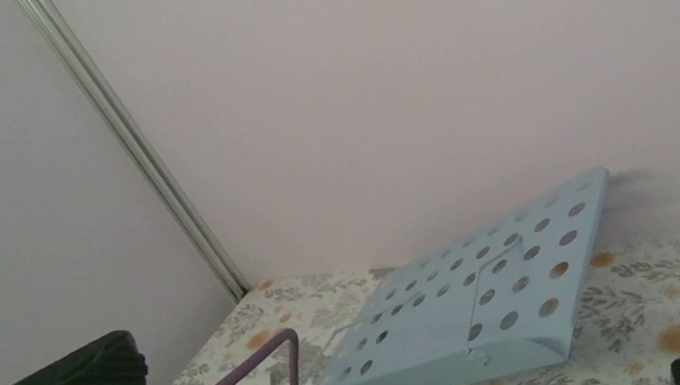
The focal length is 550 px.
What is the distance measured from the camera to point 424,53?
636mm

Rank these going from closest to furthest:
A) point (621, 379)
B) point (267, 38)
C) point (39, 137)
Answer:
point (621, 379) < point (267, 38) < point (39, 137)

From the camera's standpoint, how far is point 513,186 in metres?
0.686

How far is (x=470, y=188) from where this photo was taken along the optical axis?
718 mm

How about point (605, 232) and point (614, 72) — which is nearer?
point (614, 72)

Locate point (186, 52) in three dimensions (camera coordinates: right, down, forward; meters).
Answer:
(-0.219, -0.204, 0.815)

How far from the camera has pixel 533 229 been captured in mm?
553

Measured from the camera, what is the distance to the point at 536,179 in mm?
663

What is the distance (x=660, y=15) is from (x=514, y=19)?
0.145m

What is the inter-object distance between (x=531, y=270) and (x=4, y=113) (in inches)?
29.91

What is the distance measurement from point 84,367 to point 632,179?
64.3 cm

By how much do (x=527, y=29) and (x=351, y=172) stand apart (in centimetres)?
33.7

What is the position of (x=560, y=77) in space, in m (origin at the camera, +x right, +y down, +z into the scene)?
(0.245, -0.127, 0.575)

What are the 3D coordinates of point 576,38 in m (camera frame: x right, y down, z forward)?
(0.250, -0.162, 0.541)

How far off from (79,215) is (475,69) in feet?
2.116

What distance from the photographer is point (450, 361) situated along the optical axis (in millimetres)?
465

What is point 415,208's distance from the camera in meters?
0.785

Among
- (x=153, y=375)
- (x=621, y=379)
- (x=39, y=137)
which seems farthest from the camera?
(x=153, y=375)

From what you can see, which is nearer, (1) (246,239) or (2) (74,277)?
(2) (74,277)

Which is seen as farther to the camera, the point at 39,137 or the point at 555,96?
the point at 39,137

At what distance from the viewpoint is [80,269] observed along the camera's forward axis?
2.894 ft

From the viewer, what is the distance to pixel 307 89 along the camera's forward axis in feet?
2.466

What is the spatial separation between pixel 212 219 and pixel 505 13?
0.664m
